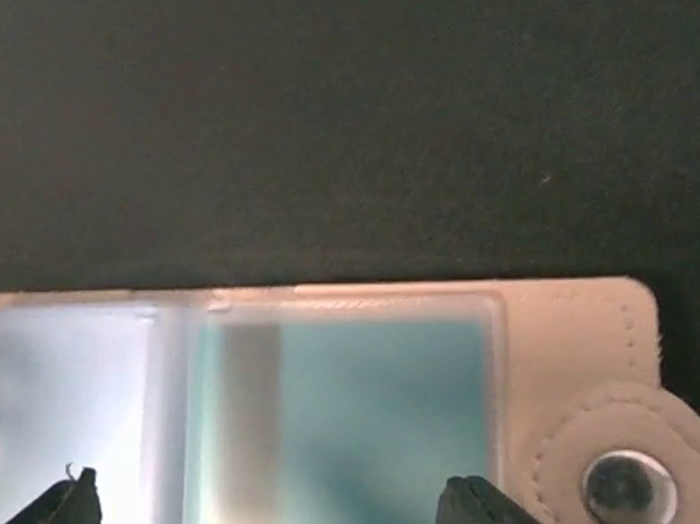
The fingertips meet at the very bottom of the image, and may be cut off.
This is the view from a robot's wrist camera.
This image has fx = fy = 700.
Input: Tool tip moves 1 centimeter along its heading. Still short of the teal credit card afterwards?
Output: yes
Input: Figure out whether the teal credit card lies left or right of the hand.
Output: right
